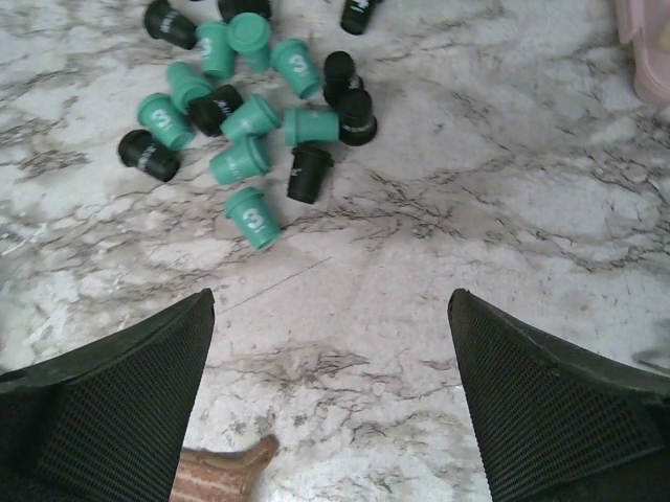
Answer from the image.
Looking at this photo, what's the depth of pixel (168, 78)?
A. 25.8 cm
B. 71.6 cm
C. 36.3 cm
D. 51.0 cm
C
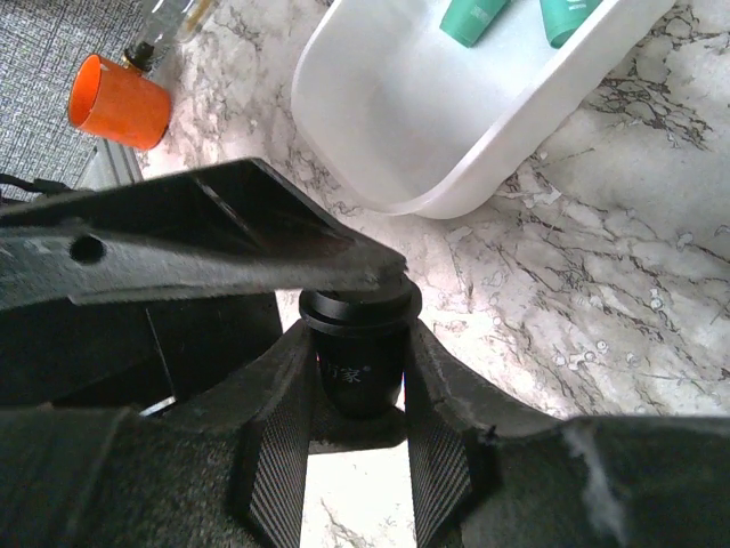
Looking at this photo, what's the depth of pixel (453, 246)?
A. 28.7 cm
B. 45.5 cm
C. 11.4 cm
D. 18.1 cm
A
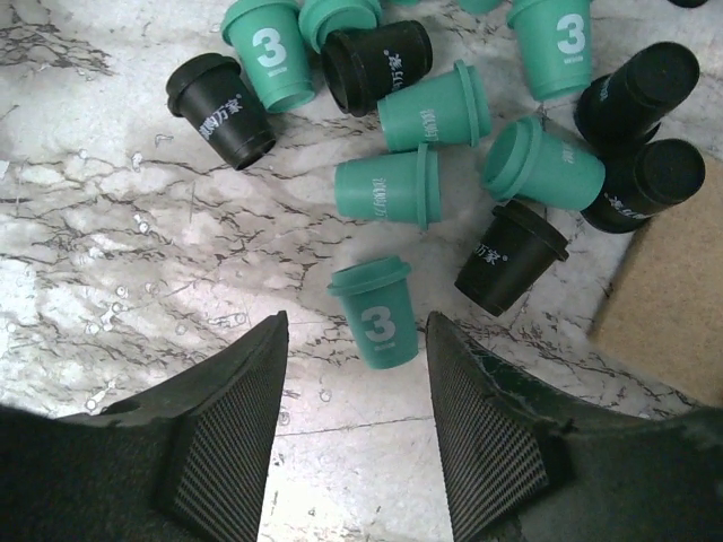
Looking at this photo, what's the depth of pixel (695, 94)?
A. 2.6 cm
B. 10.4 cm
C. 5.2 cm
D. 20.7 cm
D
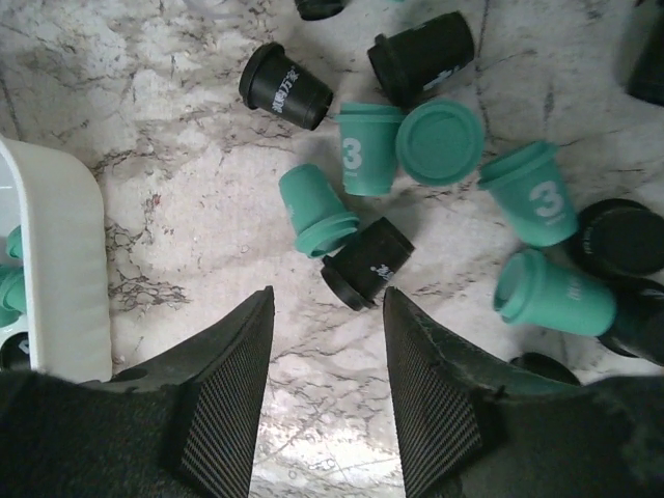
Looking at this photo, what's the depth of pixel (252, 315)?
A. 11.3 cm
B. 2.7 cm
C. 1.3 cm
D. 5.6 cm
A
